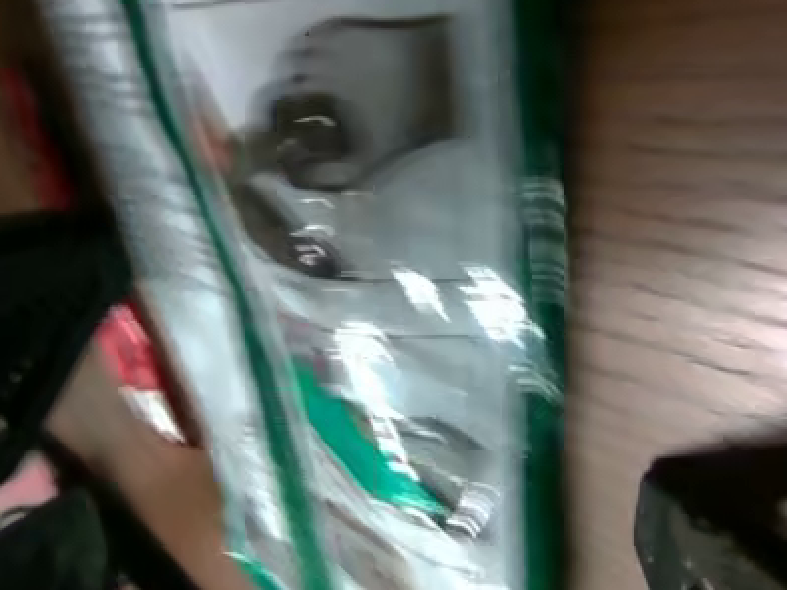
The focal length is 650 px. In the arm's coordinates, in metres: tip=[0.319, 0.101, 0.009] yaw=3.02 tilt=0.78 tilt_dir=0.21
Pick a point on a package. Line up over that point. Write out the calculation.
Package: pixel (307, 76)
Spot straight below the gripper: (476, 428)
Gap right in the image ≈ -0.038 m
Gap up in the image ≈ 0.052 m
Image right, in the arm's axes = (cos(yaw), sin(yaw)) = (cos(3.02), sin(3.02)) = (-0.993, 0.121)
Image up, in the arm's axes = (-sin(yaw), cos(yaw)) = (-0.121, -0.993)
Move = gap right × image right + gap up × image up = -0.038 × (-0.993, 0.121) + 0.052 × (-0.121, -0.993) = (0.031, -0.056) m
New position = tip + move = (0.319, 0.101) + (0.031, -0.056) = (0.350, 0.045) m
Distance to move = √(0.031² + (-0.056)²) = 0.064 m
Already lined up (within 0.02 m)? 0.064 ≥ 0.02, so no
